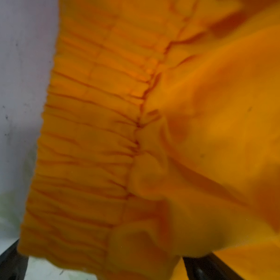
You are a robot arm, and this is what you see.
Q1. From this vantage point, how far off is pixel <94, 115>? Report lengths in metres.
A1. About 0.07 m from the camera.

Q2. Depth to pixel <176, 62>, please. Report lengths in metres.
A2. I'd estimate 0.08 m.

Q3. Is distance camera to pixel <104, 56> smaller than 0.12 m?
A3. Yes.

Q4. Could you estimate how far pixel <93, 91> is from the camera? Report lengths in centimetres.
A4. Roughly 7 cm from the viewpoint.

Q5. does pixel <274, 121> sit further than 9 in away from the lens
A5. No.

